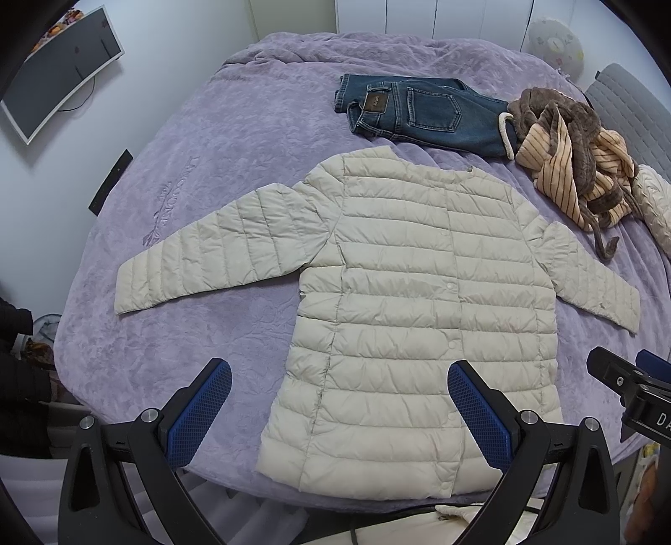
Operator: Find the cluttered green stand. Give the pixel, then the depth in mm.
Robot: not visible
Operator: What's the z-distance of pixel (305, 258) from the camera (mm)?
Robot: roughly 374mm
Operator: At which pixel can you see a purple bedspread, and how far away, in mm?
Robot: (235, 151), 500mm
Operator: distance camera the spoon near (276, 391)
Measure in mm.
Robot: spoon not found
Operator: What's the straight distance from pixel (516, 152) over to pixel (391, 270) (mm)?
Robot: roughly 489mm
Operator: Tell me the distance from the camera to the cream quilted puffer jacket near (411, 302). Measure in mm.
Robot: roughly 336mm
